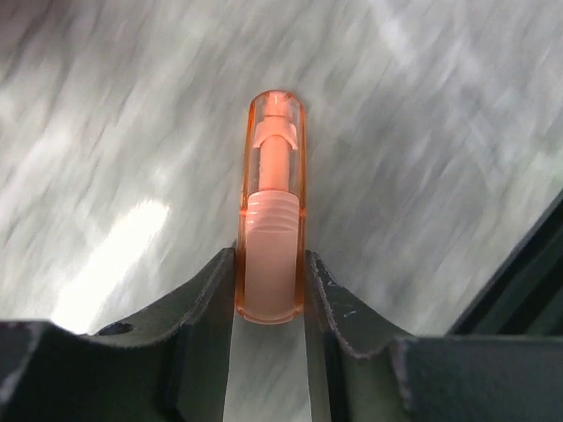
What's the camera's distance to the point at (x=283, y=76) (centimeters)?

About 15.0 cm.

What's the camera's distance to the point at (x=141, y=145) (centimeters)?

About 15.0 cm.

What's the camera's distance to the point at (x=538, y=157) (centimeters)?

About 15.6 cm.

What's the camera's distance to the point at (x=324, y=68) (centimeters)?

About 15.1 cm.

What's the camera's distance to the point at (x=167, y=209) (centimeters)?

About 15.2 cm.

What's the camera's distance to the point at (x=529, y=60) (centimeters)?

About 15.3 cm.

